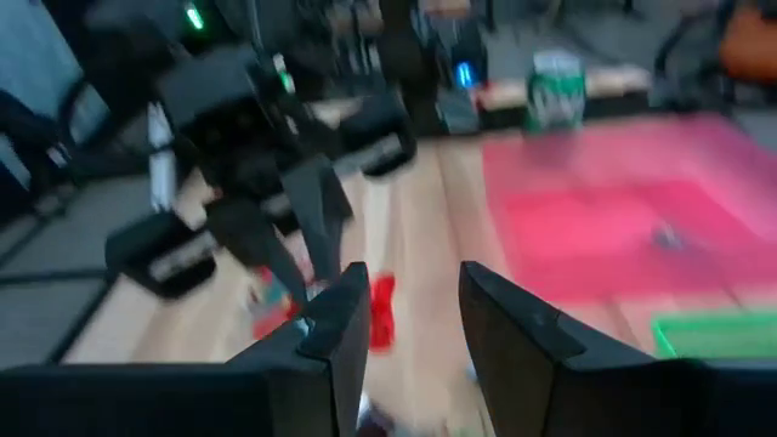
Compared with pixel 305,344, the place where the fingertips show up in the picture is higher.
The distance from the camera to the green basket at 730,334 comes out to 25.4 cm.
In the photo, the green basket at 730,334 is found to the right of the gripper.
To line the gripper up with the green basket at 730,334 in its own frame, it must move 10.6 cm down.
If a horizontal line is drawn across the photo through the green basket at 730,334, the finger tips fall above it.
